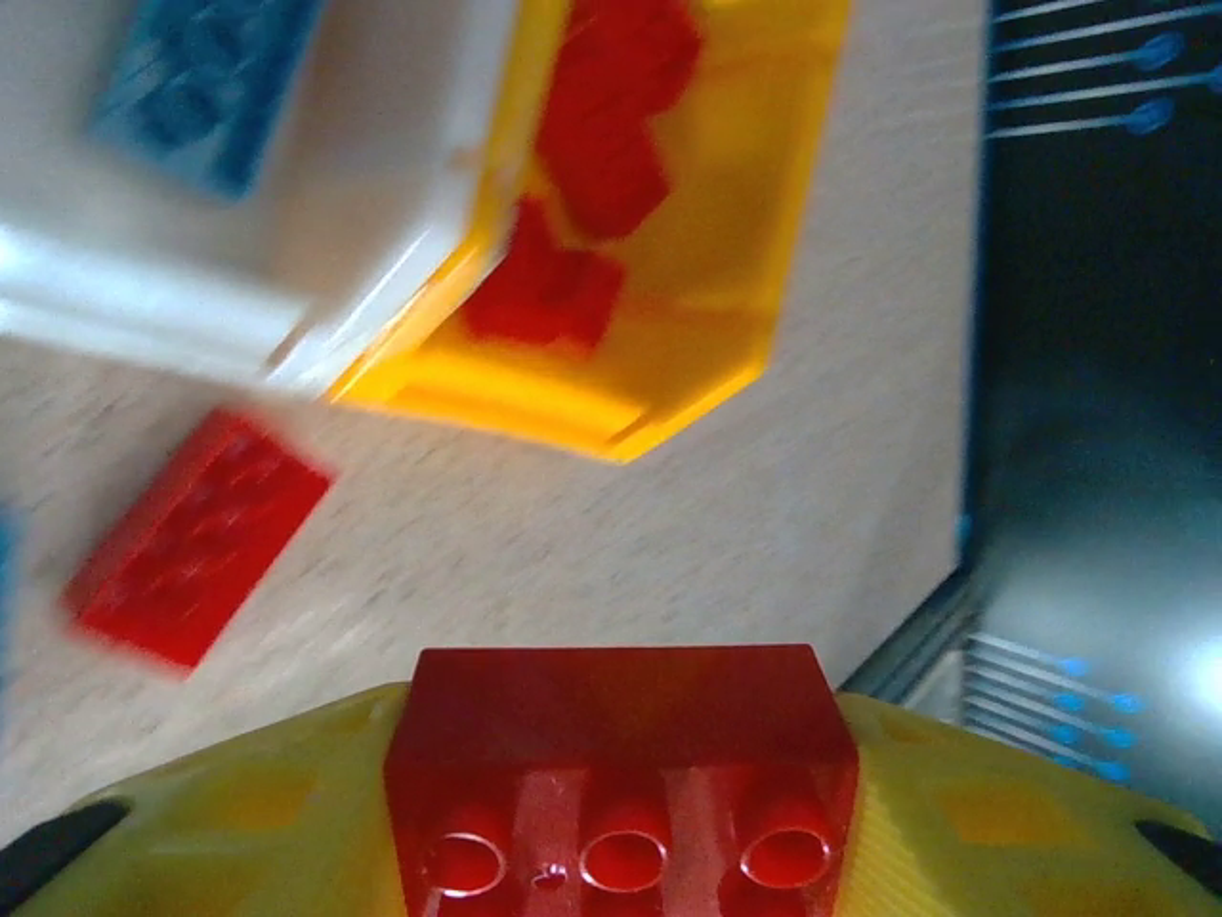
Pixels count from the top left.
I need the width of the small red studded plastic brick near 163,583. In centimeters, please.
Best guess: 4 centimeters.
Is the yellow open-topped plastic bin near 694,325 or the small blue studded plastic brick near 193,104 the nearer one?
Closer: the small blue studded plastic brick
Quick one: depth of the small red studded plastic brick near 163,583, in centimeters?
Depth: 18 centimeters.
